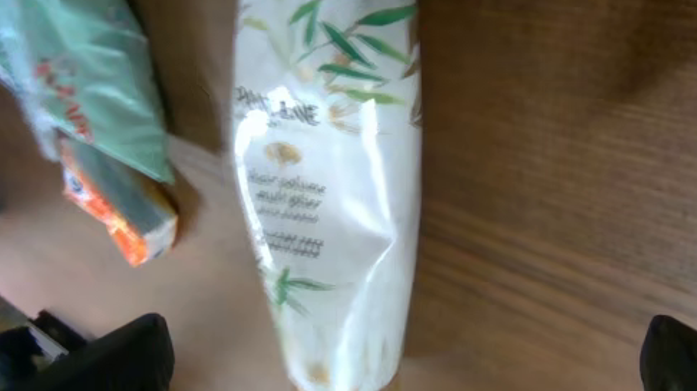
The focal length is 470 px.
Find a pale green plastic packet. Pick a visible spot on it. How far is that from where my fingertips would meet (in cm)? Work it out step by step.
Where the fingertips would meet: at (399, 342), depth ≈ 9.5 cm
Pale green plastic packet: at (55, 35), depth ≈ 18.6 cm
Forward = object depth - fingertip depth = 18.6 - 9.5 = 9.1 cm
Right of the fingertips ≈ -13.9 cm
Down from the fingertips ≈ -9.0 cm
Total distance = √(forward² + right² + down²) = √(9.1² + (-13.9)² + (-9.0)²) = 18.9 cm
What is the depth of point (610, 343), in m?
0.156
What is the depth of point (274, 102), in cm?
12.7
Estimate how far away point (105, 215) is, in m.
0.269
